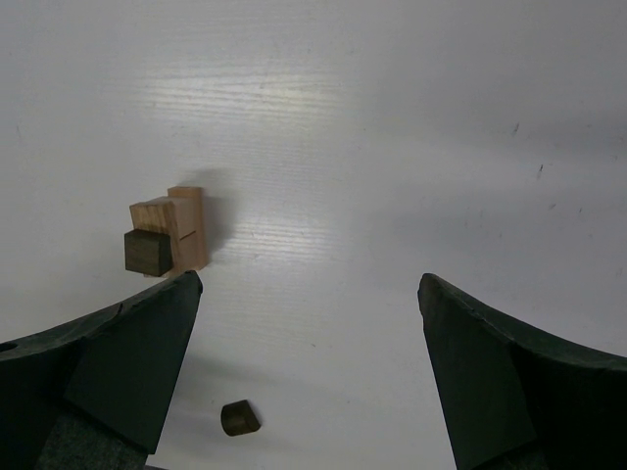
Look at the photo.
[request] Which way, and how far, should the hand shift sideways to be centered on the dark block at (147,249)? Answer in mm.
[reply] Best guess: 124 mm left.
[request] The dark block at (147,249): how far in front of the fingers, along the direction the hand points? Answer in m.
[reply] 0.09 m along the approach axis.
